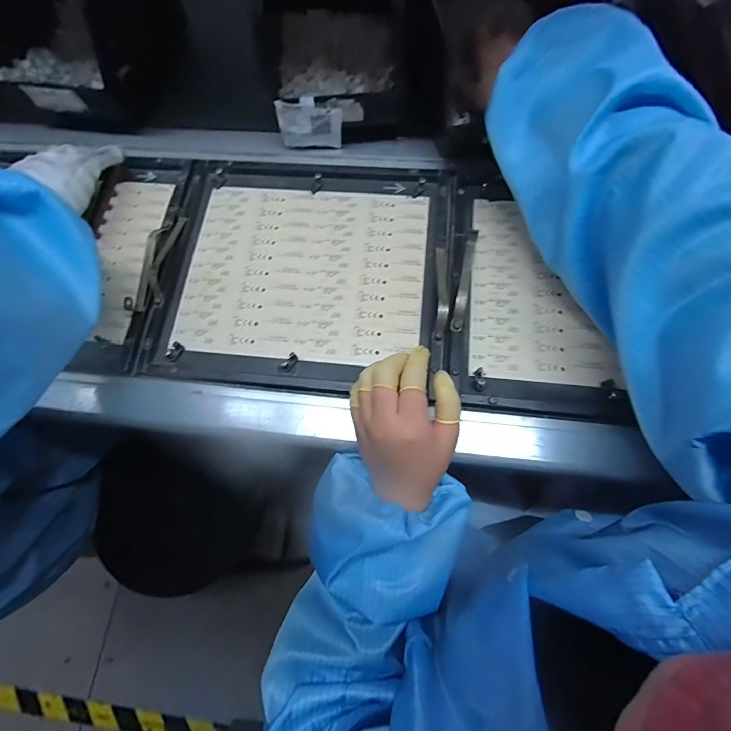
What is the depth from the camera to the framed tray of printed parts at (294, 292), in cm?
39.0
